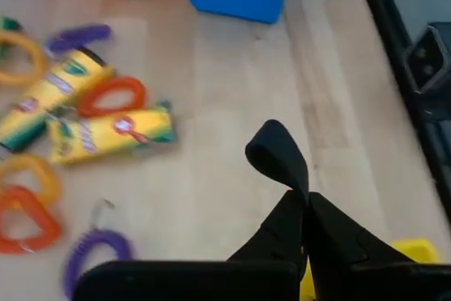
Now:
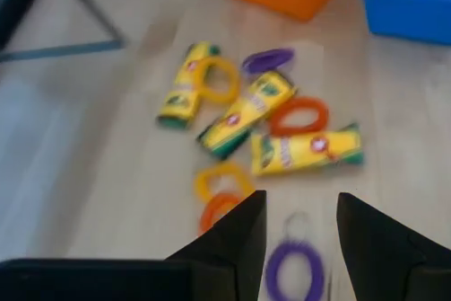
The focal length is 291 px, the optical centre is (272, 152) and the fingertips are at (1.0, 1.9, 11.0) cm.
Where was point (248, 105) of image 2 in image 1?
[49, 88]
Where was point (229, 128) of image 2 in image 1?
[25, 114]
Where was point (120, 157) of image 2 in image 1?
out of view
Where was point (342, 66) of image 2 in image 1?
[166, 43]
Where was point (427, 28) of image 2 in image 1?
[240, 5]
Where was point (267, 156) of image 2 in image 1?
[67, 143]
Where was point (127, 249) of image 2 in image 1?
out of view
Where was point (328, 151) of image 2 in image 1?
[134, 132]
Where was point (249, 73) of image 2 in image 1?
[55, 51]
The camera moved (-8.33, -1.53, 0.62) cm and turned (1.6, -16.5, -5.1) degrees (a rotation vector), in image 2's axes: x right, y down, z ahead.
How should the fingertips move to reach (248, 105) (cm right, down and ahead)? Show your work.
In image 1: (49, 88)
Lens distortion: small
Corrected for the turn = (49, 88) rotated by (-1.6, 16.5, 5.1) degrees = (166, 92)
Disparity in x = 166 - 248 = -82 px
Pixels from centre = 166 - 272 = -106 px
Depth = (focal length × move right - pixels from centre × move ahead) / disparity = (291 × (-8.33) - (-106) × 0.62) / (-82) = (-2424.03 - (-65.72)) / (-82) = -2358.31 / (-82) = 28.8 cm
Right of the camera = (x - centre x) × depth / focal length = (248 - 272) × 28.8 / 291 = -2.4 cm
Down from the camera = (y - centre y) × depth / focal length = (105 - 152) × 28.8 / 291 = -4.7 cm
From the fingertips = (right, down, depth) - fingertips = (-2.4, -4.7, 28.8) - (1.0, 1.9, 11.0) = (-3.4, -6.6, 17.8) cm
Would the fingertips close on that exact spot? no
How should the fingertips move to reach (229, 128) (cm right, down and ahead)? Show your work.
In image 1: (25, 114)
Lens distortion: small
Corrected for the turn = (25, 114) rotated by (-1.6, 16.5, 5.1) degrees = (147, 113)
Disparity in x = 147 - 229 = -82 px
Pixels from centre = 147 - 272 = -125 px
Depth = (focal length × move right - pixels from centre × move ahead) / disparity = (291 × (-8.33) - (-125) × 0.62) / (-82) = (-2424.03 - (-77.5)) / (-82) = -2346.53 / (-82) = 28.6 cm
Right of the camera = (x - centre x) × depth / focal length = (229 - 272) × 28.6 / 291 = -4.2 cm
Down from the camera = (y - centre y) × depth / focal length = (128 - 152) × 28.6 / 291 = -2.4 cm
From the fingertips = (right, down, depth) - fingertips = (-4.2, -2.4, 28.6) - (1.0, 1.9, 11.0) = (-5.2, -4.3, 17.6) cm
Would the fingertips close on that exact spot? no
